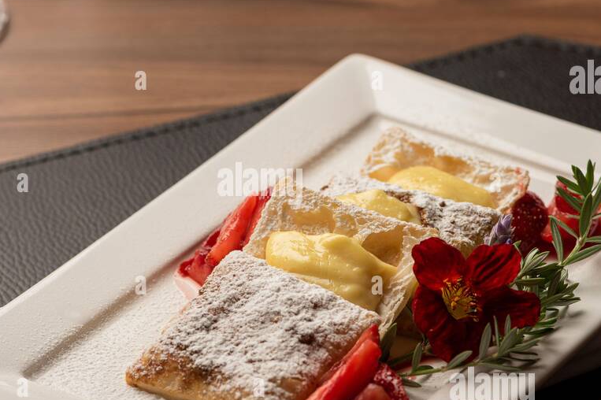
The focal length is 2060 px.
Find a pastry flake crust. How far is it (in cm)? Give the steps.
Location: (251, 347)
Opposite edges: (137, 387), (371, 312)
Apparent size = √((371 - 137)² + (387 - 312)²) = 246 px
Real size ≈ 7.6 cm
Depth = focal length × real size / apparent size = 2060 × 7.6 / 246 = 63.6 cm
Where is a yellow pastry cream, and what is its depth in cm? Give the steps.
Location: (332, 264)
Opposite edges: (267, 240), (384, 284)
Apparent size = √((384 - 267)² + (284 - 240)²) = 125 px
Real size ≈ 4.0 cm
Depth = focal length × real size / apparent size = 2060 × 4.0 / 125 = 65.9 cm
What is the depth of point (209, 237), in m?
0.71
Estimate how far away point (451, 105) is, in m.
0.78
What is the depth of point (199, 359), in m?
0.63
